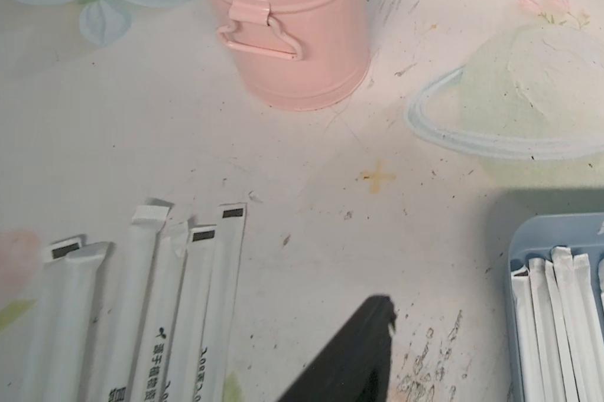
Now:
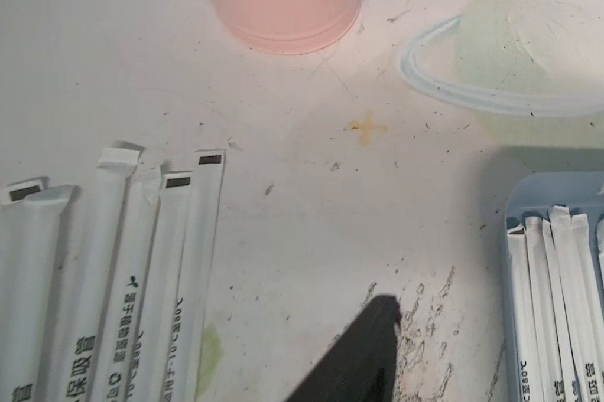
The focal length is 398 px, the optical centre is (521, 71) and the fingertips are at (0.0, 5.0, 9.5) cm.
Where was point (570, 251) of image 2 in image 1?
[572, 291]
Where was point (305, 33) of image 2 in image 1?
[320, 90]
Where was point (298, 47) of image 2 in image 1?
[313, 103]
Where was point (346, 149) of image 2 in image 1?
[358, 198]
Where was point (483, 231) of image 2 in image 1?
[488, 274]
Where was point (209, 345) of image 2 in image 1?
[230, 394]
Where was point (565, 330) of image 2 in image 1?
[571, 370]
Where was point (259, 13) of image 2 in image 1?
[280, 74]
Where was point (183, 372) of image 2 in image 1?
out of view
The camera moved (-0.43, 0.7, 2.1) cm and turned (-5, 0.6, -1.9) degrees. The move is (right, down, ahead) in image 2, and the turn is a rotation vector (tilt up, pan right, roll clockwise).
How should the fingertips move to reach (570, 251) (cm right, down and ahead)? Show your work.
Same point in image 1: (572, 291)
Lens distortion: small, but non-square pixels can throw off triangulation
Depth ≈ 25.9 cm
Right of the camera ≈ 3.2 cm
Down from the camera ≈ 10.9 cm
From the fingertips = (right, down, depth) - fingertips = (3.2, 10.9, 25.9) - (0.0, 5.0, 9.5) = (3.2, 5.9, 16.4) cm
Between the fingers? no
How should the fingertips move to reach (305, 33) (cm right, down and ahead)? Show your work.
Same point in image 1: (320, 90)
Lens distortion: small, but non-square pixels can throw off triangulation
Depth ≈ 26.2 cm
Right of the camera = (x - centre x) × depth / focal length = (305 - 521) × 26.2 / 398 = -14.2 cm
Down from the camera = (y - centre y) × depth / focal length = (33 - 71) × 26.2 / 398 = -2.5 cm
From the fingertips = (right, down, depth) - fingertips = (-14.2, -2.5, 26.2) - (0.0, 5.0, 9.5) = (-14.2, -7.5, 16.7) cm
Between the fingers? no
